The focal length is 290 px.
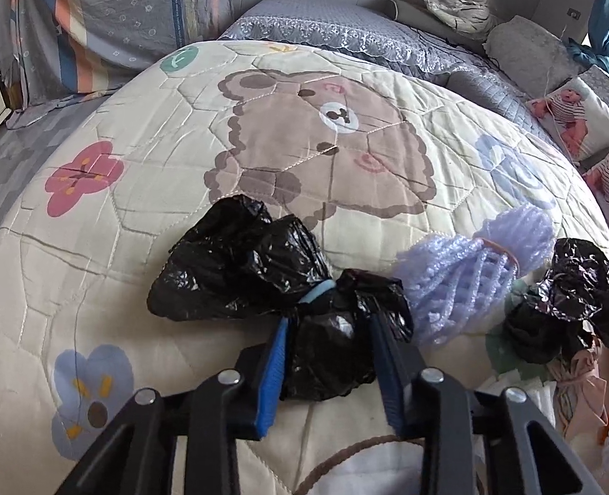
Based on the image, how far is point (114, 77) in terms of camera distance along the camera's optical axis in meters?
1.272

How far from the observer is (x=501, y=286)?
0.127 metres

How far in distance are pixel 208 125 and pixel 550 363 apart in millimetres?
327

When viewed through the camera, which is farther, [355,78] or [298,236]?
[355,78]

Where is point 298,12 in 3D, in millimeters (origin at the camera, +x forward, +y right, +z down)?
(927, -52, -1023)

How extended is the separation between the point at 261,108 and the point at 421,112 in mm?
174

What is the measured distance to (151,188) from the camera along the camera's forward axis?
17.3cm

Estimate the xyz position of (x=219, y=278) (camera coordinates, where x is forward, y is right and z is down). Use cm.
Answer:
(12.0, -3.7, 1.3)

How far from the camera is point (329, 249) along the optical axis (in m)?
0.164

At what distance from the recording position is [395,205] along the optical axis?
19.0cm

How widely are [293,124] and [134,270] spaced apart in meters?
0.167

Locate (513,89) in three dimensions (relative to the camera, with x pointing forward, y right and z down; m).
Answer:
(0.949, 1.001, -0.796)

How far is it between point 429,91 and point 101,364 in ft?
1.426

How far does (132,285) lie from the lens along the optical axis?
0.451 ft

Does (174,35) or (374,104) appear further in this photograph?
(174,35)

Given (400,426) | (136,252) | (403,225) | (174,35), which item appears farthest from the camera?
(174,35)

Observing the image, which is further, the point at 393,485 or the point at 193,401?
the point at 393,485

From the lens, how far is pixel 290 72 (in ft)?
0.917

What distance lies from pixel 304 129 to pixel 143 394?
216 millimetres

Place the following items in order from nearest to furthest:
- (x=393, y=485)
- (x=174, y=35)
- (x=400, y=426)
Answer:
(x=400, y=426) → (x=393, y=485) → (x=174, y=35)

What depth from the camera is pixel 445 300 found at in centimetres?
12.3

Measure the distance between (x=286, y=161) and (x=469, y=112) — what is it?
0.904ft

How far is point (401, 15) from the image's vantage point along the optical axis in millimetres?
1226
